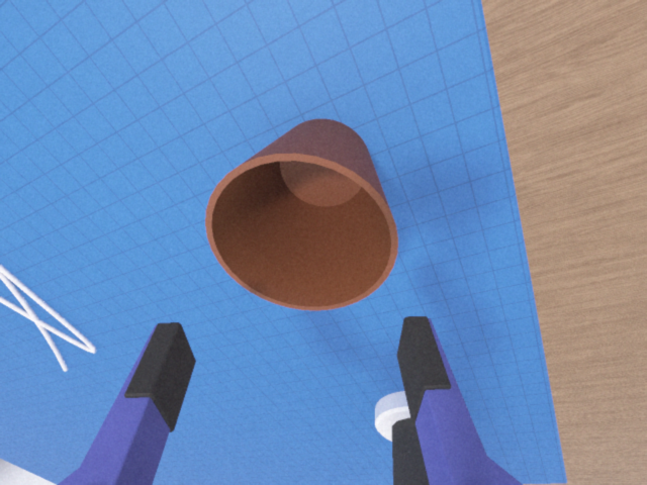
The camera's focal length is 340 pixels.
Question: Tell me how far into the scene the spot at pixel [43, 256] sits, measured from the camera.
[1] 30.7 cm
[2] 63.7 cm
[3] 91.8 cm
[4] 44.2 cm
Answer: [1]

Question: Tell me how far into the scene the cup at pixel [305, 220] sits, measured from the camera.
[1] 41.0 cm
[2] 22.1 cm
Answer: [2]

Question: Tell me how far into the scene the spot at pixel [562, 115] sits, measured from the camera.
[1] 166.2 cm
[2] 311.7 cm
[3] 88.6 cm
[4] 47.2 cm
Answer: [3]

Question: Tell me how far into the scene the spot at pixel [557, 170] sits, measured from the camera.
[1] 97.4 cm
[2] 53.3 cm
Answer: [1]

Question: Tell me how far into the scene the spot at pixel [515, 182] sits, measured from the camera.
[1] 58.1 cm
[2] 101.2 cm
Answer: [2]

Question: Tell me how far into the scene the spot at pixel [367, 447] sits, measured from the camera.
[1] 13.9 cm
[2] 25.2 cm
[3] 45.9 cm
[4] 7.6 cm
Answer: [3]

